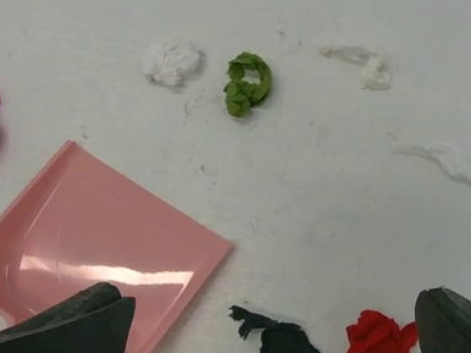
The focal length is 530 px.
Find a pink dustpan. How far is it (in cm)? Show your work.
Location: (86, 231)
Opposite edges: (5, 210), (175, 319)
Span in the image = √((175 − 5)² + (319 − 210)²) = 202 px
Actual span ≈ 14.0 cm
Depth = focal length × actual span ÷ span in the image = 530 × 14.0 ÷ 202 = 36.7 cm
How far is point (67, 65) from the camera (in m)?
0.410
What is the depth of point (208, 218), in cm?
38.8
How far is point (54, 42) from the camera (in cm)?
41.4
